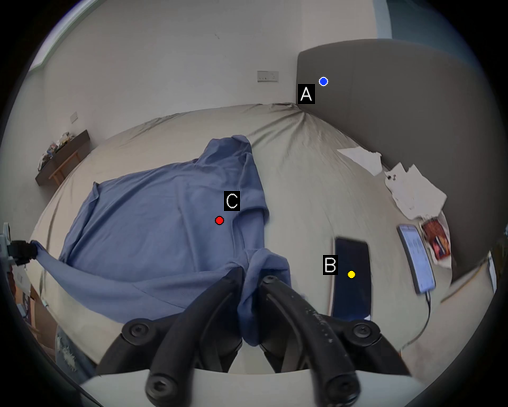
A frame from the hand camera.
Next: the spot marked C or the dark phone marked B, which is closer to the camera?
The dark phone marked B.
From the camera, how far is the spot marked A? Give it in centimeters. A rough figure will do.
62 cm.
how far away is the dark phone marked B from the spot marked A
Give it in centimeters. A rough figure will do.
95 cm.
